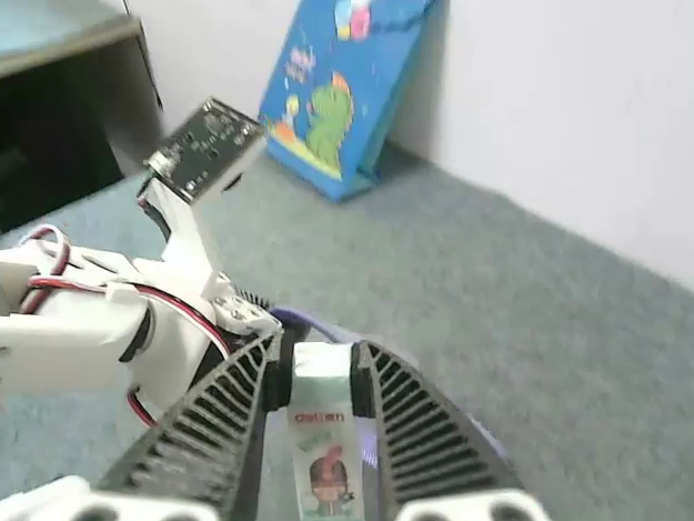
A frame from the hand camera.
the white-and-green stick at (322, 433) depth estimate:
12.9 centimeters
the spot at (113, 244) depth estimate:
60.2 centimeters
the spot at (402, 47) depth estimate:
55.4 centimeters
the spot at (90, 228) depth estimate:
63.2 centimeters
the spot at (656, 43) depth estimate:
41.1 centimeters
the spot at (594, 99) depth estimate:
47.2 centimeters
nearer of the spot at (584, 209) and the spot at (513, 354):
the spot at (513, 354)
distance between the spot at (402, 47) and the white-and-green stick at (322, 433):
51.3 centimeters
